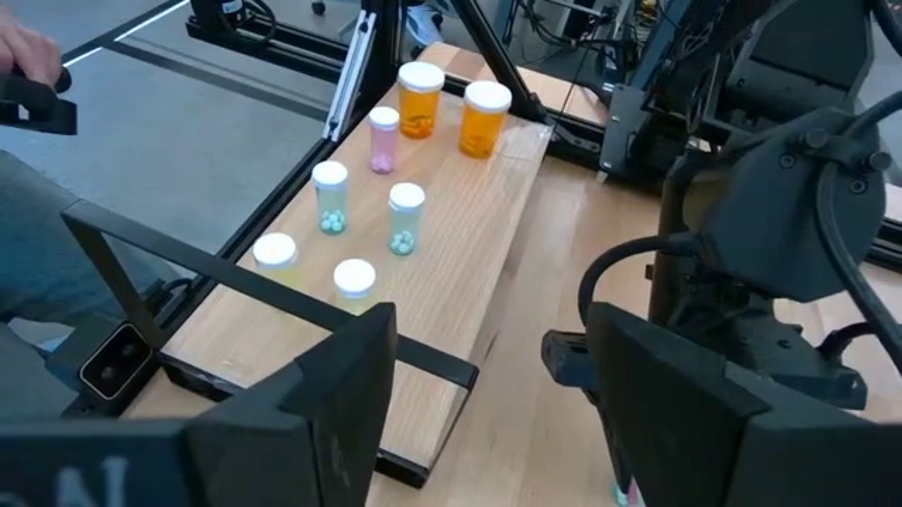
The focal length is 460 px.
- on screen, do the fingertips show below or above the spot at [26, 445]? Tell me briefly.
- In the image, the fingertips are above the spot at [26, 445].
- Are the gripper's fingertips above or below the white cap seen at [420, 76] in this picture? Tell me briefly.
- The gripper's fingertips appear below the white cap seen at [420, 76] in the picture.
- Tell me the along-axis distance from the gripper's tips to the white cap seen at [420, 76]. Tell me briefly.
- Something like 387 mm.
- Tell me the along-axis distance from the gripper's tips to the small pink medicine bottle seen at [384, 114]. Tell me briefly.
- Something like 327 mm.
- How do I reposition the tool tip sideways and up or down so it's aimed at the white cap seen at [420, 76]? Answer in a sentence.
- The move is 40 mm left and 59 mm up.
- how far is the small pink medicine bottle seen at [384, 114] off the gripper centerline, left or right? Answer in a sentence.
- My estimate is 70 mm left.
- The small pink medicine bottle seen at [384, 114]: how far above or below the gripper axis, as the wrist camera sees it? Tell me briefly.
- 27 mm up in the tool frame.
